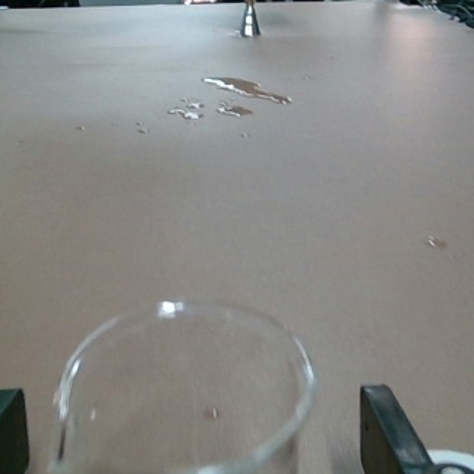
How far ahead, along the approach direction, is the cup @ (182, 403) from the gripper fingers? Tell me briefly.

2.2 centimeters ahead.

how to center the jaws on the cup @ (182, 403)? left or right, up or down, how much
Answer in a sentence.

The offset is 0.6 centimeters left and 1.4 centimeters down.

